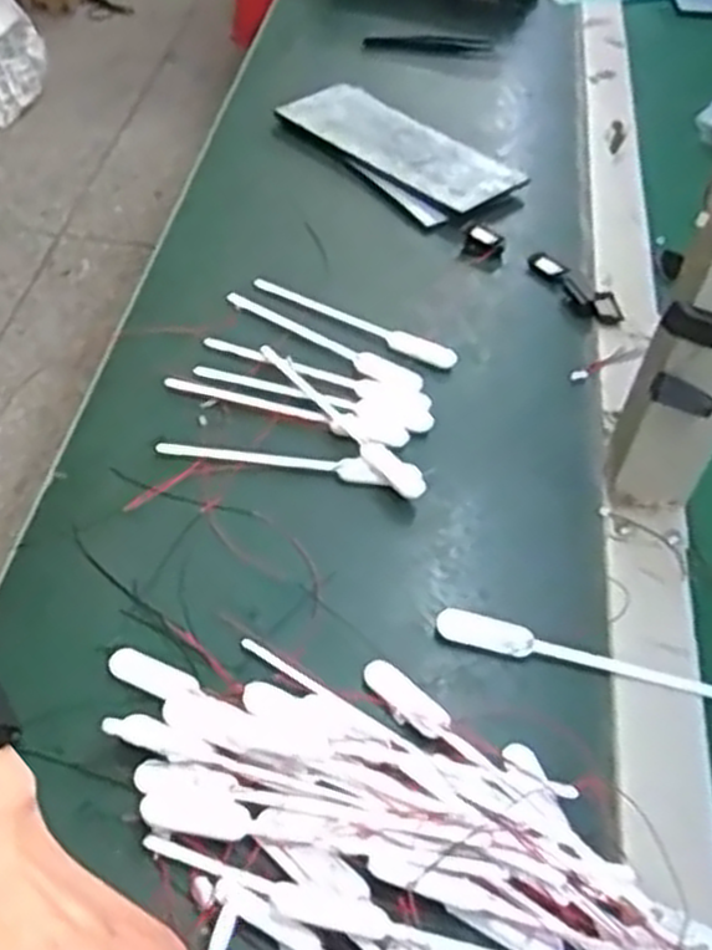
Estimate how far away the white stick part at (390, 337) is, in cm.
63.0
